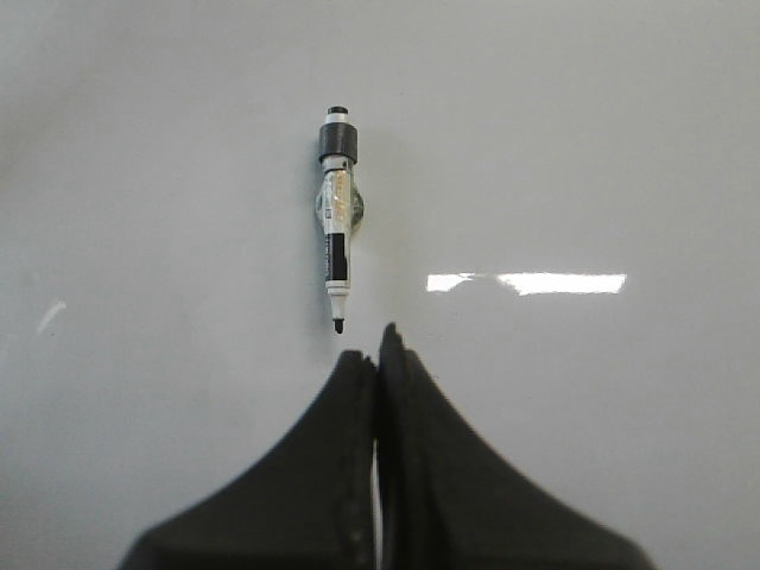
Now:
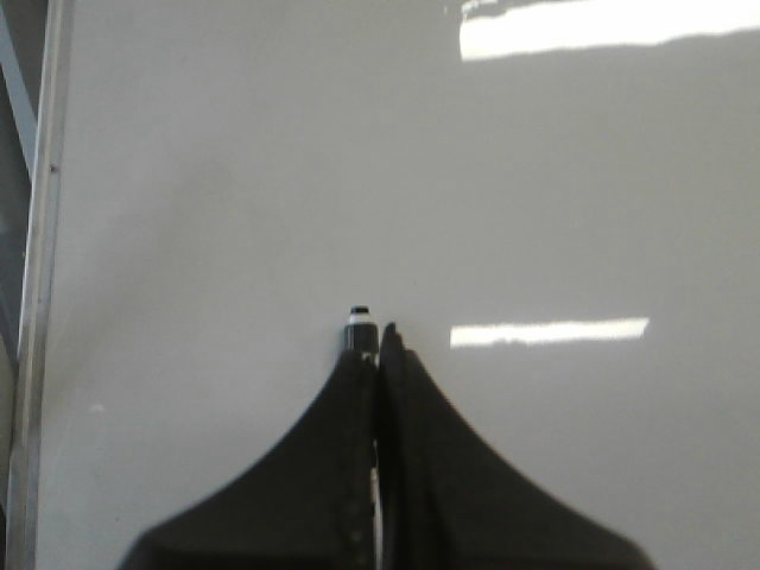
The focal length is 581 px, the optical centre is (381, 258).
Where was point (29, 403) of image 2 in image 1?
out of view
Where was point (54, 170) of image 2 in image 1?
out of view
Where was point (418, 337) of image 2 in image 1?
[401, 150]
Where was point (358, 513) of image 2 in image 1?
on the gripper
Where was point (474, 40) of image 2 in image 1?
out of view
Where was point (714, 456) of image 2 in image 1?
[714, 286]
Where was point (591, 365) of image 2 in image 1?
[590, 186]
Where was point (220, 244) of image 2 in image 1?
[181, 36]
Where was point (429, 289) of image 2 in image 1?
[416, 98]
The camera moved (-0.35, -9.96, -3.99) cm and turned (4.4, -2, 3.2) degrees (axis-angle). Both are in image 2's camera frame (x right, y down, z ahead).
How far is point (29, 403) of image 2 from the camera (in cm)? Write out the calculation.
Match in image 1: out of view, so can't triangulate
Estimated depth ≈ 42.9 cm
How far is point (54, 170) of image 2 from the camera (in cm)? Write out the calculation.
Match in image 1: out of view, so can't triangulate
Estimated depth ≈ 46.2 cm
